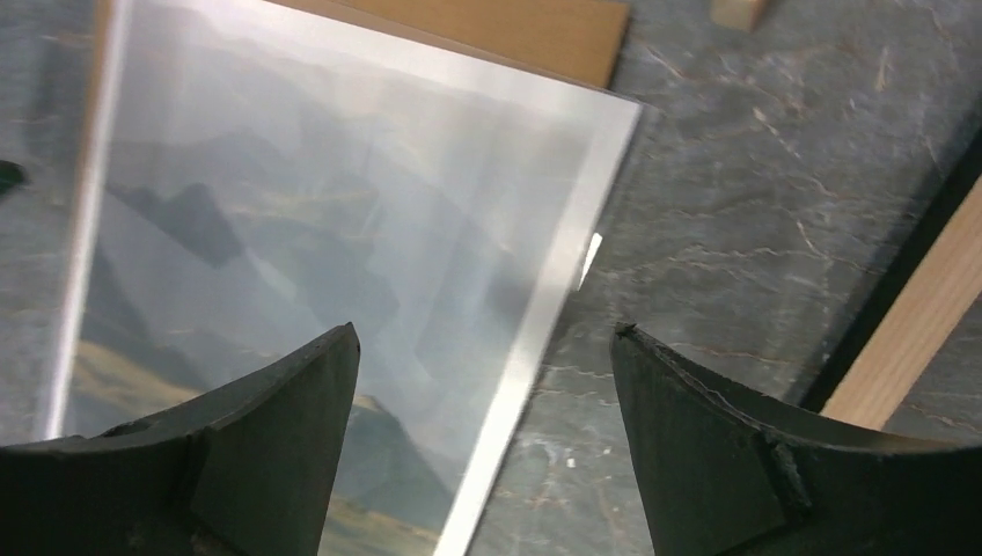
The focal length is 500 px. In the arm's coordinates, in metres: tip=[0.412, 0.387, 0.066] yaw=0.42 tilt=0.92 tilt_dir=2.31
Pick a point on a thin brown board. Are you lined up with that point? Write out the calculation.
Thin brown board: pixel (943, 290)
Spot straight below the gripper: (534, 318)
Gap right in the picture ≈ 0.119 m
Gap up in the picture ≈ 0.014 m
Picture right, in the arm's axes = (cos(yaw), sin(yaw)) = (cos(0.42), sin(0.42)) = (0.913, 0.408)
Picture up, in the arm's axes = (-sin(yaw), cos(yaw)) = (-0.408, 0.913)
Move = gap right · picture right + gap up · picture up = 0.119 · (0.913, 0.408) + 0.014 · (-0.408, 0.913) = (0.103, 0.061) m
Target = tip + move = (0.412, 0.387) + (0.103, 0.061) = (0.515, 0.448) m
Distance to move = √(0.103² + 0.061²) = 0.120 m
Lined up (within 0.02 m)? 0.120 ≥ 0.02, so no
